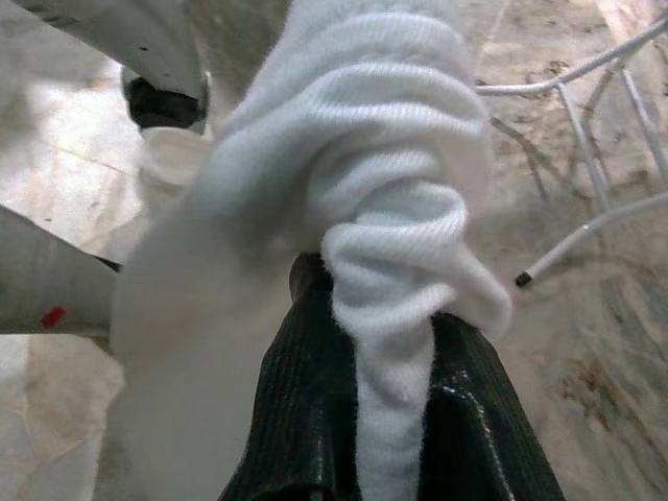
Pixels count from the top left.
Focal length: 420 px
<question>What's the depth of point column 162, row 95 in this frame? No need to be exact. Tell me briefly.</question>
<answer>About 49 cm from the camera.</answer>
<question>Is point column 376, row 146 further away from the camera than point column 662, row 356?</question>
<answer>Nope.</answer>
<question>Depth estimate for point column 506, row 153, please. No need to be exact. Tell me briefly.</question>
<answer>102 cm, roughly.</answer>
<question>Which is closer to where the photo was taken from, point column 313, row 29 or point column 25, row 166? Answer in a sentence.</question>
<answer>It's point column 313, row 29.</answer>
